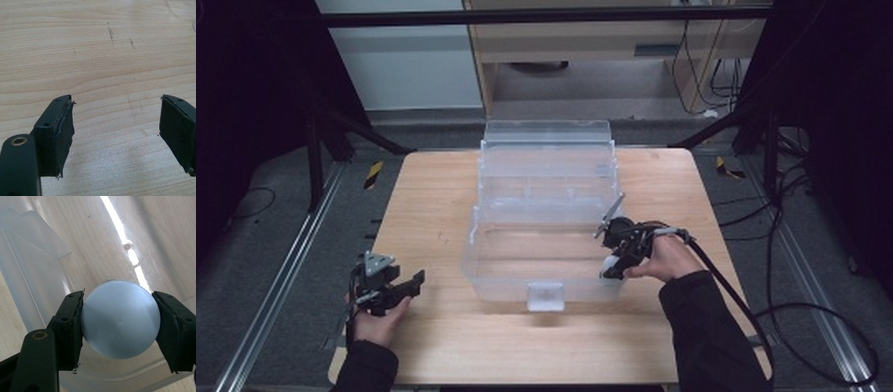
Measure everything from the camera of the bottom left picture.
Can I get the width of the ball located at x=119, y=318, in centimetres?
About 3.8 cm

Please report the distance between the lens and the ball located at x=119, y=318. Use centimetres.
About 8.2 cm

